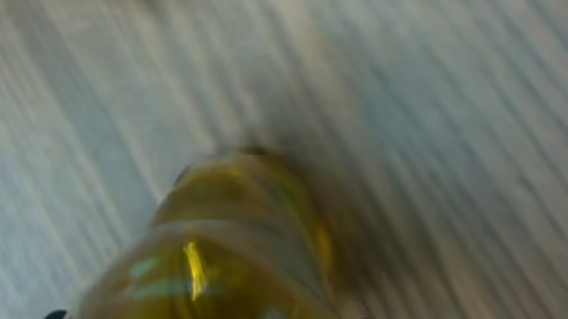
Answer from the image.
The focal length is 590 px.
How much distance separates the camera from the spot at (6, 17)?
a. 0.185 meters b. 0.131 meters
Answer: a
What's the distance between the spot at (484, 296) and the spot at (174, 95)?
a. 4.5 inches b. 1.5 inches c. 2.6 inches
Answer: a
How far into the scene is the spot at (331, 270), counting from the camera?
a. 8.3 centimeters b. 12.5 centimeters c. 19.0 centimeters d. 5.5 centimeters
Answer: c
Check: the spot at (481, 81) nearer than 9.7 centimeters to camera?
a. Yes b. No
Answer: b
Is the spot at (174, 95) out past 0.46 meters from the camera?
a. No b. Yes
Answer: a
